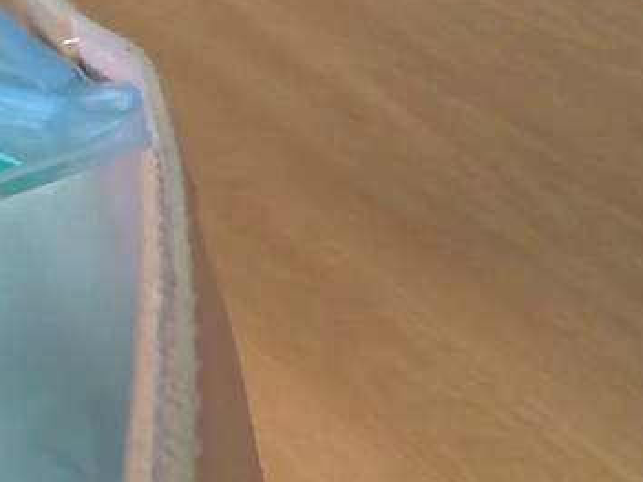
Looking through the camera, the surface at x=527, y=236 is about 0.492 metres away.
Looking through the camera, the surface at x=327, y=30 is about 0.571 metres away.
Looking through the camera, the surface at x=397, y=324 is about 0.461 metres away.
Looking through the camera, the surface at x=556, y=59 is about 0.559 metres away.
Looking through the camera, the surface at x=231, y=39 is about 0.567 metres away.
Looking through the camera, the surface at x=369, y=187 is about 0.507 metres away.
